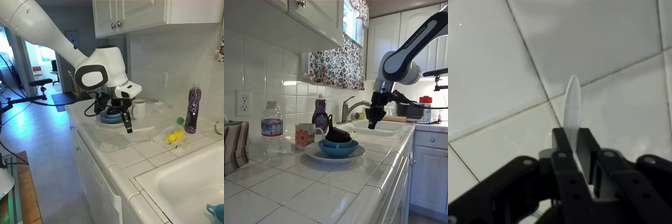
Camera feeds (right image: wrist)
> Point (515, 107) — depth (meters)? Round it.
0.23 meters
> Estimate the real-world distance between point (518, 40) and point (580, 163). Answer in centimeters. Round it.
11 centimeters
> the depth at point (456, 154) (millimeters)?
248 millimeters
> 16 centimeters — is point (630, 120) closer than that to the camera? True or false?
false
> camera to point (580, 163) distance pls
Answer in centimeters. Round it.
16 centimeters
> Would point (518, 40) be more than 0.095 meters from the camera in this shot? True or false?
true
